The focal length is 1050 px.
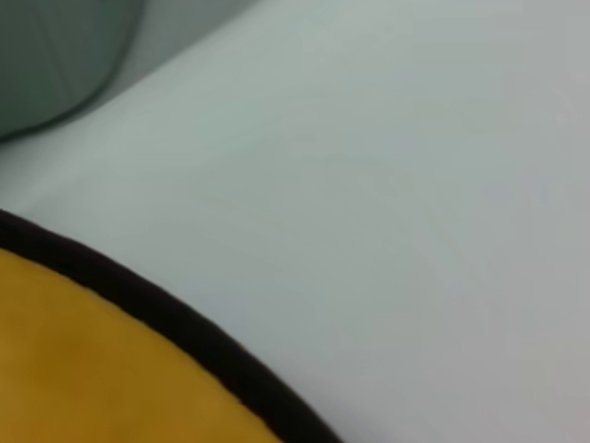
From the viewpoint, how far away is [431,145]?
37.6 centimetres

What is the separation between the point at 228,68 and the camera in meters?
0.481

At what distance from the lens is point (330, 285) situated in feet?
1.059

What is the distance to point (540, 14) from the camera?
0.440 meters

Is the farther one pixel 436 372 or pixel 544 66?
pixel 544 66

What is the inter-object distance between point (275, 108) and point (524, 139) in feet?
0.370

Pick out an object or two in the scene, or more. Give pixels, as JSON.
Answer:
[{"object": "towel", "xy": [23, 416]}]

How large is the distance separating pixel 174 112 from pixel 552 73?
160mm

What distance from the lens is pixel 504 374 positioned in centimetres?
27.4

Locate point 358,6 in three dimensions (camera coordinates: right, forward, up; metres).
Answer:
(0.030, 0.499, 0.103)

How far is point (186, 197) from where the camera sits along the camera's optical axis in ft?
1.287

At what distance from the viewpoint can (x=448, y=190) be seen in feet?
1.145

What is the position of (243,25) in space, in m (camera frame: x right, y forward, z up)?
(-0.025, 0.520, 0.098)

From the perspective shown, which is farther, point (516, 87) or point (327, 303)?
point (516, 87)

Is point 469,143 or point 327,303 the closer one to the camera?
point 327,303

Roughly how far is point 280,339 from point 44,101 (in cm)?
21.3

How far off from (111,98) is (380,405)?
260mm

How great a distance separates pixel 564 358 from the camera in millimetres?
274
